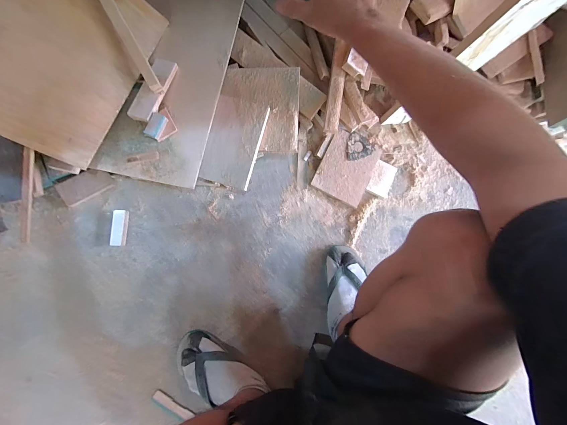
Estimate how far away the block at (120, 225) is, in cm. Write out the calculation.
Endpoints: (121, 209), (117, 246)
True size ≈ 8.4 cm
Size in the image = √((121 - 117)² + (246 - 209)²) = 37 px
Focal length ≈ 250 px
Distance from the camera = focal length · true size / size in the image = 250 · 8.4 / 37 = 56.8 cm
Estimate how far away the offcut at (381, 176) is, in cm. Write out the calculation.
Endpoints: (388, 163), (375, 196)
True size ≈ 9.1 cm
Size in the image = √((388 - 375)² + (196 - 163)²) = 35 px
Distance from the camera = focal length · true size / size in the image = 250 · 9.1 / 35 = 65.0 cm
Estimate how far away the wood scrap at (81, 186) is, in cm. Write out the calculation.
Endpoints: (60, 197), (109, 174)
True size ≈ 12.3 cm
Size in the image = √((109 - 60)² + (197 - 174)²) = 54 px
Distance from the camera = focal length · true size / size in the image = 250 · 12.3 / 54 = 56.9 cm
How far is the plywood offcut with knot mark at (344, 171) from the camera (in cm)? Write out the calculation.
Endpoints: (349, 133), (319, 190)
True size ≈ 16.5 cm
Size in the image = √((349 - 319)² + (190 - 133)²) = 64 px
Distance from the camera = focal length · true size / size in the image = 250 · 16.5 / 64 = 64.5 cm
